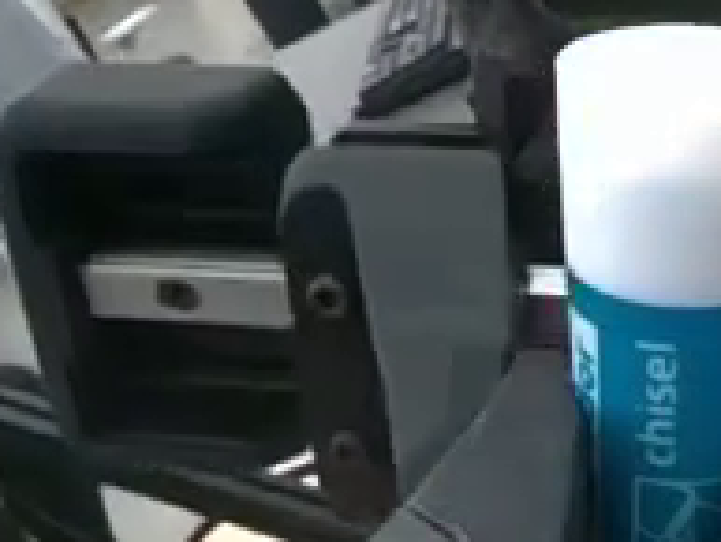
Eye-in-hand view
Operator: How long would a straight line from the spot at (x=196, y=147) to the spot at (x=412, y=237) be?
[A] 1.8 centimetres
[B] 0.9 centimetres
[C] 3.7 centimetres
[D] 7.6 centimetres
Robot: C
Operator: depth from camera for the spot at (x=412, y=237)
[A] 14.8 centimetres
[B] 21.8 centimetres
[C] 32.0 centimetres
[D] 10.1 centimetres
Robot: A
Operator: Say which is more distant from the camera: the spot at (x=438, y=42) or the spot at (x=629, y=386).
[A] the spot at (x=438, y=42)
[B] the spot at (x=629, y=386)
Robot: A
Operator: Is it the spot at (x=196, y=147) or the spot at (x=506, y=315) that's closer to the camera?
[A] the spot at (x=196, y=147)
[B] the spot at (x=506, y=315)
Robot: B
